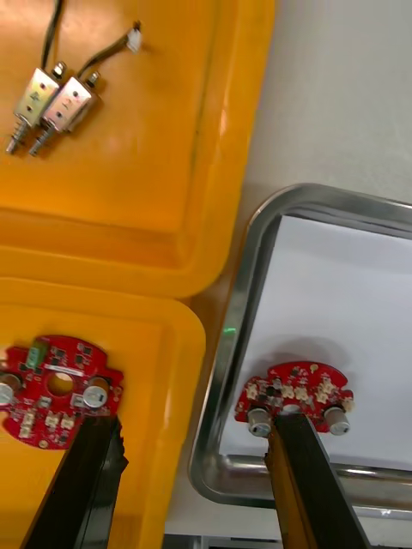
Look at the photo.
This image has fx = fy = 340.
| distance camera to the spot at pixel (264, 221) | 20.4 cm. |
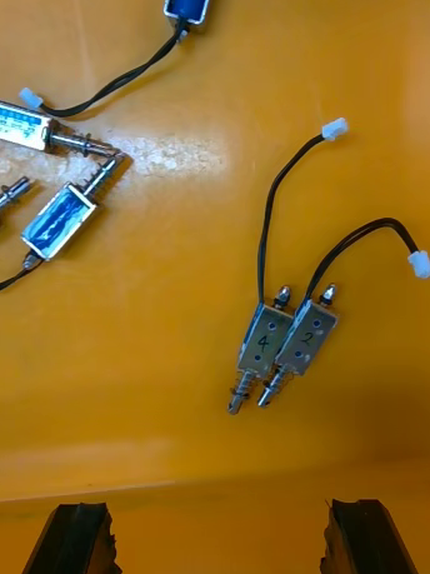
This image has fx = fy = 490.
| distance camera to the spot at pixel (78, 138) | 19.5 cm. |
